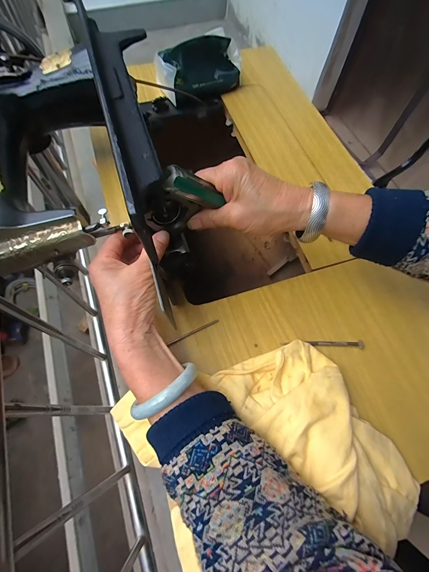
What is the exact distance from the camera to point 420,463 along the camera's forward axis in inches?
11.34

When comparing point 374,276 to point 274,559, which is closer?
point 274,559

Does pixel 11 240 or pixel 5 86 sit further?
pixel 5 86

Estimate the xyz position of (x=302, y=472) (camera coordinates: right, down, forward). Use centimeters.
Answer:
(8.4, 17.9, 26.2)

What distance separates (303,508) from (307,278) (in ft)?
0.835

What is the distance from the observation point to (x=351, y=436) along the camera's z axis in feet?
0.877

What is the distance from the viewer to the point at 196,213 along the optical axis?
0.996 ft

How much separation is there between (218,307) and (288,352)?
0.336ft

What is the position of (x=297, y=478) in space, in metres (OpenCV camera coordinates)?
(0.074, 0.172, 0.245)

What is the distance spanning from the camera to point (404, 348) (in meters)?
0.346

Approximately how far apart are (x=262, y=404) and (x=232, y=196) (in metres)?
0.220

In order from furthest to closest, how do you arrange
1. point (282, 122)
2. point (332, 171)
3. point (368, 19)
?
point (368, 19)
point (282, 122)
point (332, 171)

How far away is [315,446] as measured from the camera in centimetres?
26.8

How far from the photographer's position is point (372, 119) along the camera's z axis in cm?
141.8

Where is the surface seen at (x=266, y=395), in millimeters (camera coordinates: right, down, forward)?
(57, 120, 302)

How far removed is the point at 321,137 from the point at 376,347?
0.376 m

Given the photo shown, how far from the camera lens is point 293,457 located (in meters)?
0.268

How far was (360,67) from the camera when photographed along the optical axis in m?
1.308

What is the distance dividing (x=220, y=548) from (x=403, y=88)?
1.812 m

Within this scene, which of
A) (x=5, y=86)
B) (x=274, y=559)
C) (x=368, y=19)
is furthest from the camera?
(x=368, y=19)

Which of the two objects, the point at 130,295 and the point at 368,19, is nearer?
the point at 130,295

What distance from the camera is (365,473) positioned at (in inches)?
10.37

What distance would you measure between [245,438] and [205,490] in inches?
2.05
